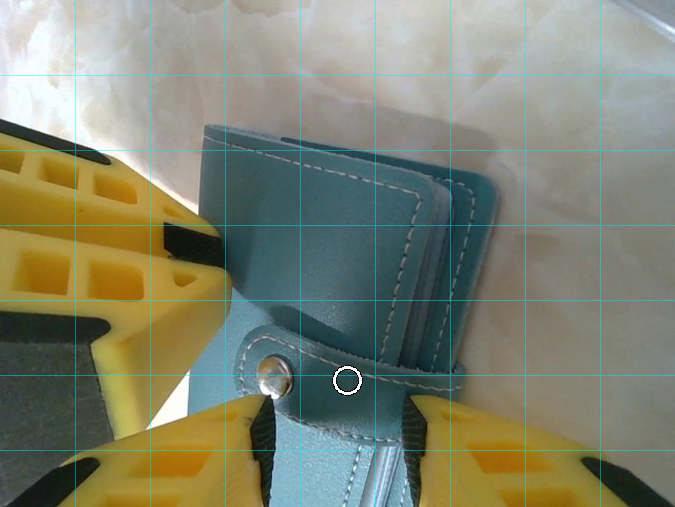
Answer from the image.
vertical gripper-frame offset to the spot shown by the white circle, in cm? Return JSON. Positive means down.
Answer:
{"down_cm": -0.8}
